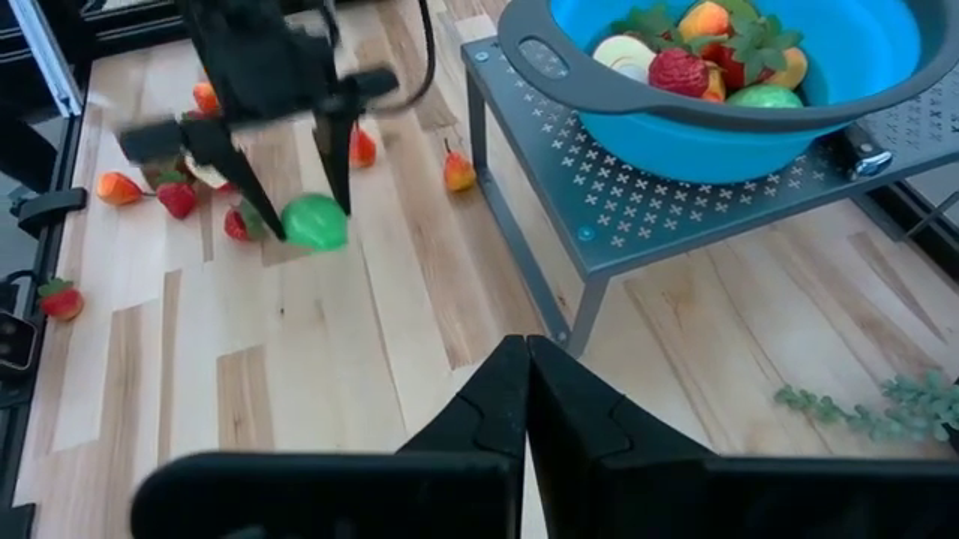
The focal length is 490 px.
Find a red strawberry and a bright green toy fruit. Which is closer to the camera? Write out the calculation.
Red strawberry: pixel (678, 68), depth ≈ 25.9 cm
Bright green toy fruit: pixel (315, 217), depth ≈ 33.3 cm
Comparison: 25.9 < 33.3
Closer: red strawberry
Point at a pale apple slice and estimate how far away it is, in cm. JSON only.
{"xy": [624, 53], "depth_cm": 29.2}
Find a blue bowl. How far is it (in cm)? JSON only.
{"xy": [880, 47], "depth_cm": 25.4}
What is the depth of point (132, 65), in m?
0.609
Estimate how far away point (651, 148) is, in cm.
25.0
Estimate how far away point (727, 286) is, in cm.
39.7
